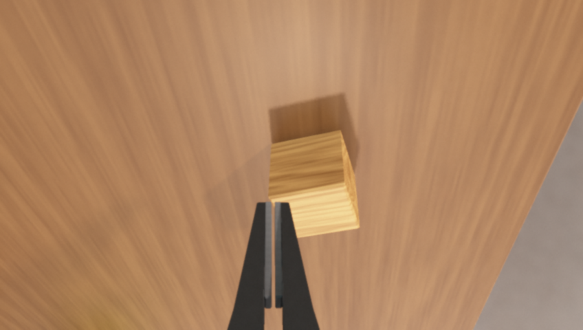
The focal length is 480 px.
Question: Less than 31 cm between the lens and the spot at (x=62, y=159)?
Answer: Yes

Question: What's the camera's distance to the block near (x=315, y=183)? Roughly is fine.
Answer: Somewhere near 18 cm.

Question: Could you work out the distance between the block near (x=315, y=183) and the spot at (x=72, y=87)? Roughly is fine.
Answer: They're about 10 cm apart.

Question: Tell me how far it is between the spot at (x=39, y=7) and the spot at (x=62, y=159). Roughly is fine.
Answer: It comes to 8 cm.

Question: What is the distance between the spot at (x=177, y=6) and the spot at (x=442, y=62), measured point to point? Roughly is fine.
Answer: Estimated: 10 cm.

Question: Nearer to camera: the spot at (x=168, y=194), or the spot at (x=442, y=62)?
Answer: The spot at (x=442, y=62) is nearer the lens.

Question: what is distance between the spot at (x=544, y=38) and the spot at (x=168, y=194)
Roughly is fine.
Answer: It's about 17 cm.

